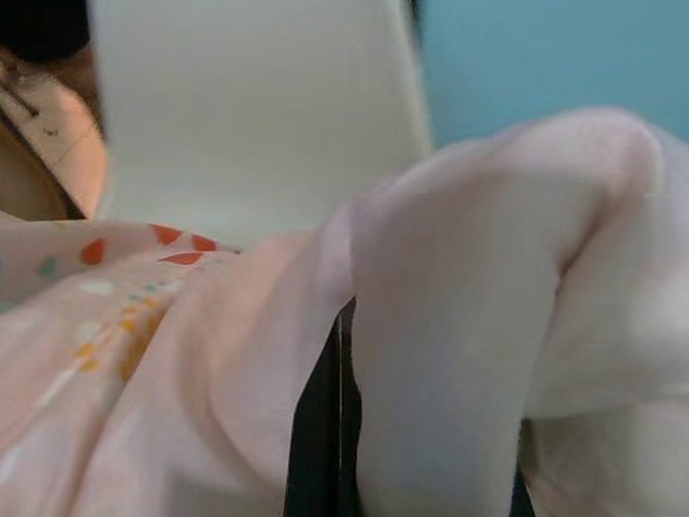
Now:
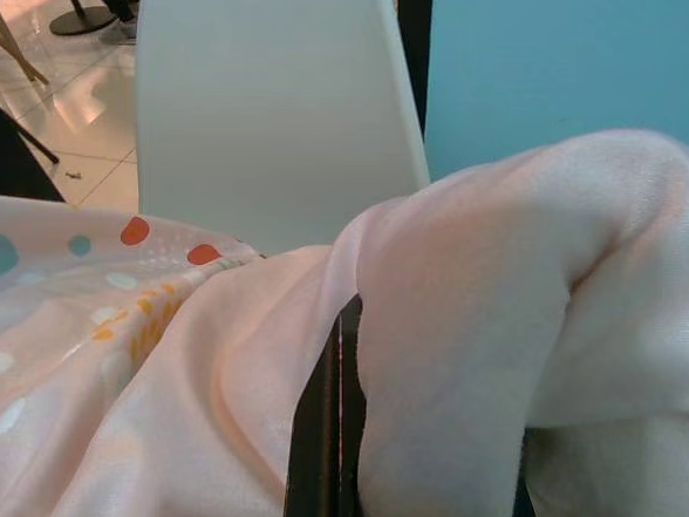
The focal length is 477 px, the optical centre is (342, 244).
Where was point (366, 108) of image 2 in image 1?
[324, 10]
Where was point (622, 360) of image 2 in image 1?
moved
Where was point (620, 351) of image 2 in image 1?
moved
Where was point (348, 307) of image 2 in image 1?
on the gripper
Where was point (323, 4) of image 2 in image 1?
out of view
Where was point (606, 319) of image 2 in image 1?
moved
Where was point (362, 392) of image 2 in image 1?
on the gripper
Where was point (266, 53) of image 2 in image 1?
out of view
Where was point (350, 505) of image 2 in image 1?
on the gripper
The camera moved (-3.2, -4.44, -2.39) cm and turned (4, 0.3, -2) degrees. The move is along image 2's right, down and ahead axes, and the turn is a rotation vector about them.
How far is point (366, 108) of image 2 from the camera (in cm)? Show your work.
In image 1: (324, 10)
Lens distortion: small
With the camera's turn undone = (324, 10) rotated by (-4, -0.3, 2) degrees = (329, 49)
Shift in y = 49 - 108 = -59 px
Pixels from centre = 49 - 244 = -195 px
Depth = (focal length * move down - pixels from centre * move ahead) / shift = (477 * (-4.44) - (-195) * (-2.39)) / (-59) = (-2117.88 - 466.05) / (-59) = -2583.93 / (-59) = 43.8 cm
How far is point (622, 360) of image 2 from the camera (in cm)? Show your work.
In image 1: it moved, so can't triangulate
Depth by eye ≈ 6.5 cm
